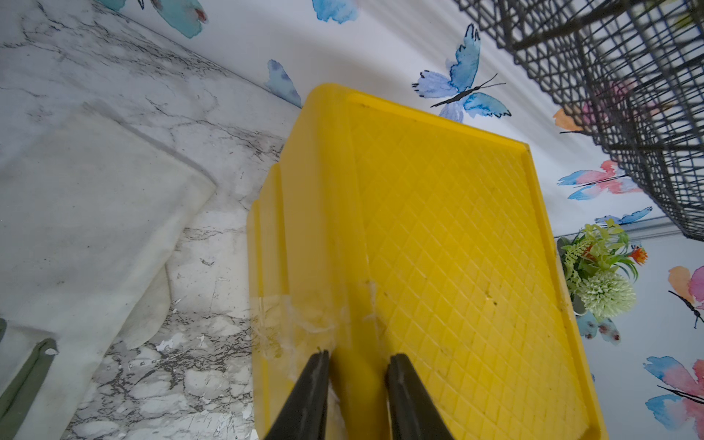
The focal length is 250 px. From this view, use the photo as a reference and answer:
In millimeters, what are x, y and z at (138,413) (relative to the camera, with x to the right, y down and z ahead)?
(-184, 150, 209)

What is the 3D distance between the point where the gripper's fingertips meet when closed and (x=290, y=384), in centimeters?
6.0

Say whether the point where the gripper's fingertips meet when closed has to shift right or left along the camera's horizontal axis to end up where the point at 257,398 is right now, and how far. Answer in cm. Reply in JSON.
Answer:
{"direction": "left", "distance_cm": 9.3}

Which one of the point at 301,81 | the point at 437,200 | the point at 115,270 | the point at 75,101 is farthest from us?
the point at 301,81

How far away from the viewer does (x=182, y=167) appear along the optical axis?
258mm

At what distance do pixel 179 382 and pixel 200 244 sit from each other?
12.0 centimetres

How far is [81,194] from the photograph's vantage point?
0.217 metres

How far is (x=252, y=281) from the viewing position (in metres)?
0.249

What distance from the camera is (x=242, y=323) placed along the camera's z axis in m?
0.262

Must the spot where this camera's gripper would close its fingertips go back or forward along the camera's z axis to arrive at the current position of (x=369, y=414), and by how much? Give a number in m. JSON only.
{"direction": "back", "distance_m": 0.018}

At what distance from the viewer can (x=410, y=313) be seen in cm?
10.5

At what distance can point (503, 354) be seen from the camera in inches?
5.11

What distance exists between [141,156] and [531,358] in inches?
14.04

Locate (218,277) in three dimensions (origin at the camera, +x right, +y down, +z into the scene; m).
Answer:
(-0.144, 0.052, 0.260)

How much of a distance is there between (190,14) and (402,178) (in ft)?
1.023

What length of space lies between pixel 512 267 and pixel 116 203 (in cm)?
32.8

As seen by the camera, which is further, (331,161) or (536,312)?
(536,312)

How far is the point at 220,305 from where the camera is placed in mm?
255

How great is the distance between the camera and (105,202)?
223mm

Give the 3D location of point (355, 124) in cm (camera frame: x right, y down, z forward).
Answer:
(0.0, -4.3, 11.2)

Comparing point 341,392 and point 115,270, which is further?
point 115,270

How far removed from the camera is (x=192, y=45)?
0.972 ft

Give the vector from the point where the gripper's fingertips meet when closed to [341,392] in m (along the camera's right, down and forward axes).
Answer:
(-0.005, 0.000, -0.016)

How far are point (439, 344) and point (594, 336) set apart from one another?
0.719m

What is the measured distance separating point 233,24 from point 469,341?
0.354 metres

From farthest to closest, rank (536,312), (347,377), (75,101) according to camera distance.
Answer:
(75,101) > (536,312) > (347,377)

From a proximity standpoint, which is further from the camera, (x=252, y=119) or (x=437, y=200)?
(x=252, y=119)
